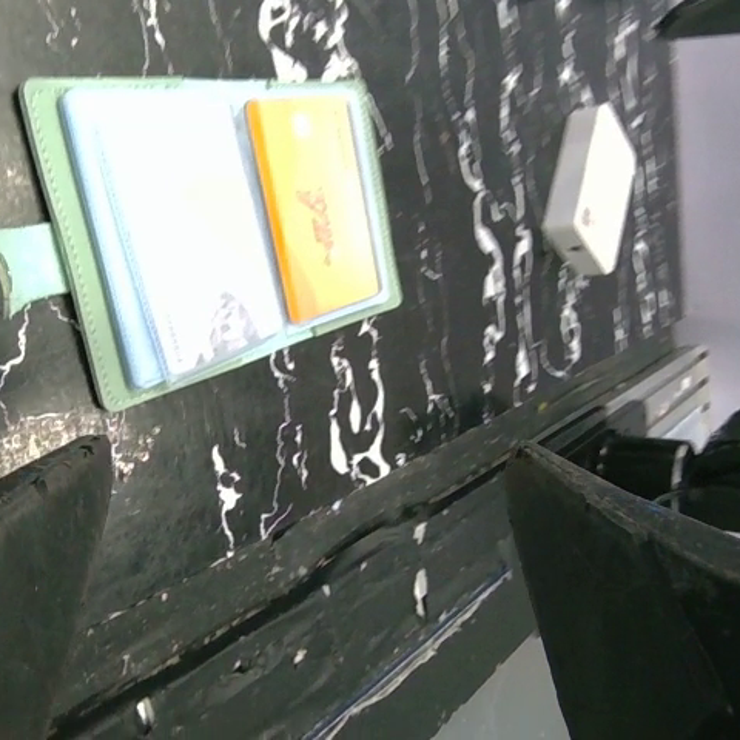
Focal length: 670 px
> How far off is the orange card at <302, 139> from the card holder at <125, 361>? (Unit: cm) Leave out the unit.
11.8
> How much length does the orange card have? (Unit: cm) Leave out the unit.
8.7
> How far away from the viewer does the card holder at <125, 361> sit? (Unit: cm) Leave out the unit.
21.9
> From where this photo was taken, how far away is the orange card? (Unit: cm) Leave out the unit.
26.8
